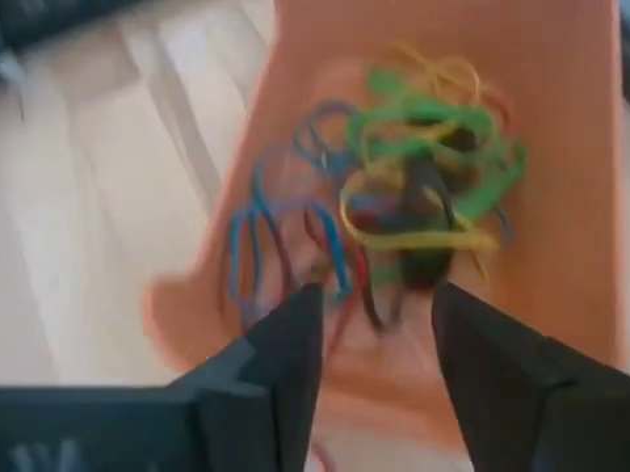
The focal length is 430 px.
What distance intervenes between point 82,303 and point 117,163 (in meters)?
0.079

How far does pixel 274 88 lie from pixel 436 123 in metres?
0.080

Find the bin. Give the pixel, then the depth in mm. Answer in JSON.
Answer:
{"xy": [568, 197], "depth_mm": 160}

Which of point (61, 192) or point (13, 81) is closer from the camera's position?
point (61, 192)

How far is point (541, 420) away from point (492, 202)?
0.156 meters

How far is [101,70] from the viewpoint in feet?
0.869

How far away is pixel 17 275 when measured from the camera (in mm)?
221

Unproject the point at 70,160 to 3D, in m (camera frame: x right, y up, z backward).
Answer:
(-0.138, 0.042, -0.243)

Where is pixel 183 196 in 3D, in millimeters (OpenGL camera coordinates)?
(-71, 22, -232)

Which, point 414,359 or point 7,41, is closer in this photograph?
point 414,359

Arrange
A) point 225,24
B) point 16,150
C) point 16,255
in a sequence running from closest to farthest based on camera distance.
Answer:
point 16,255 < point 16,150 < point 225,24

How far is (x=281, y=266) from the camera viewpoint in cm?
20.9

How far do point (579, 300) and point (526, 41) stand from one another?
136mm

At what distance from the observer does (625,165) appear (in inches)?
8.77

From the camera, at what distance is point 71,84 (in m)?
0.262

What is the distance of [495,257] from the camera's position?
0.203 meters

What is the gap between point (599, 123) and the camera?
0.493 feet

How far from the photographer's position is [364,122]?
223 millimetres
